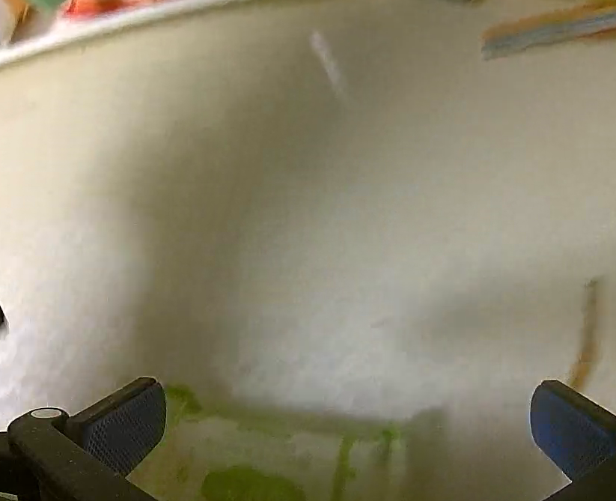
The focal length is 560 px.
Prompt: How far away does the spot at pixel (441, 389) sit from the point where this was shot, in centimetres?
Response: 21.8 cm

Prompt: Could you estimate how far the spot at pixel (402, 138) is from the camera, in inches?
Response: 10.1 in

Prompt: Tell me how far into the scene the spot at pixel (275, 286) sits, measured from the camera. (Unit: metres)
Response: 0.254 m

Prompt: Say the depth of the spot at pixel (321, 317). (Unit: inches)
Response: 9.6 in

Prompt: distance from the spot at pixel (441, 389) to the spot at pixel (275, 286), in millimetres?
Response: 87 mm

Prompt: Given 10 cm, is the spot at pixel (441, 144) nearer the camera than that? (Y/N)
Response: N

